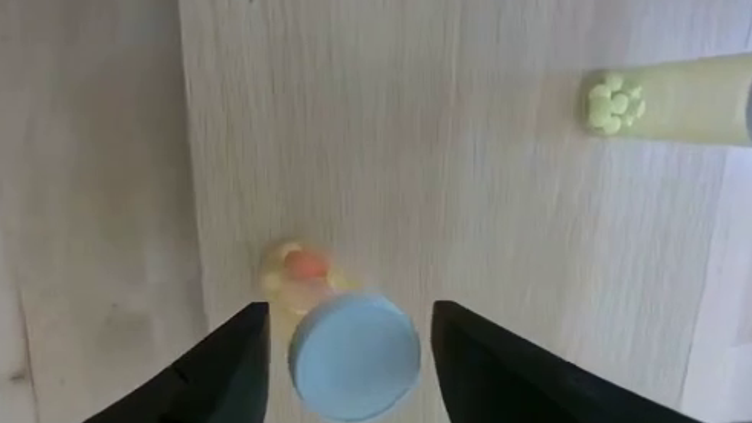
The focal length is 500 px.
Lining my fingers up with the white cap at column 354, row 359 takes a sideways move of 3 millimeters left.
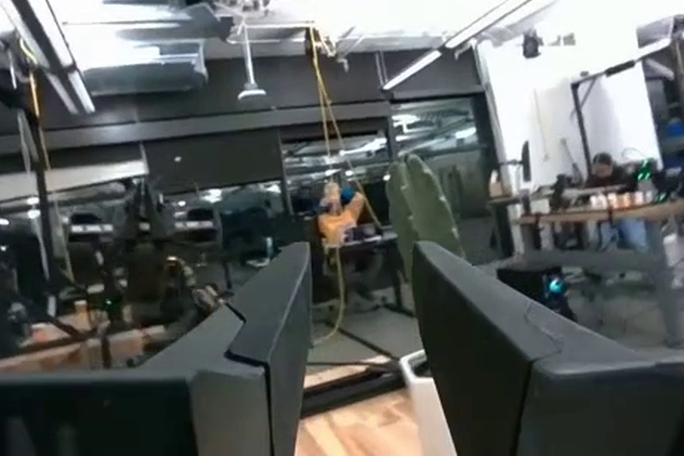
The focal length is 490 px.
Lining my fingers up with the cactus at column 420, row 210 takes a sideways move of 84 millimeters right.
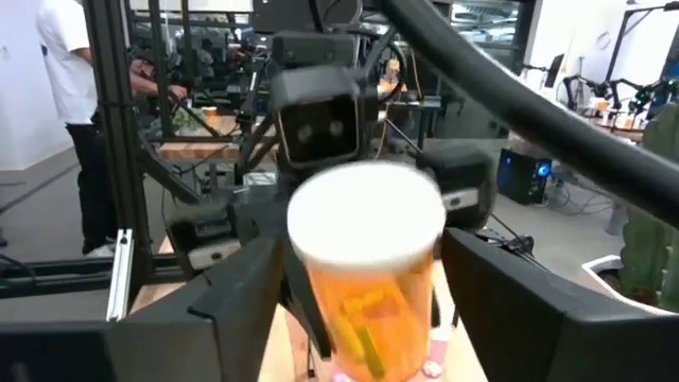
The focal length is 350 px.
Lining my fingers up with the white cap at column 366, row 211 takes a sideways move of 2 millimeters left.
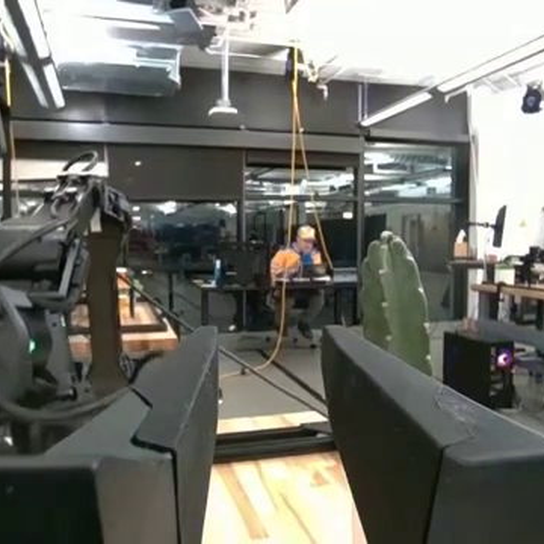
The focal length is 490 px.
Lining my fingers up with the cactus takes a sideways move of 142 millimeters right.
